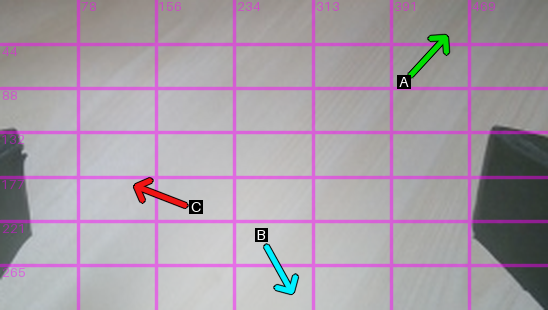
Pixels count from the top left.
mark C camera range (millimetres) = 166
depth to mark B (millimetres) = 170
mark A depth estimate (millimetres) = 247
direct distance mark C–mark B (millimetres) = 66
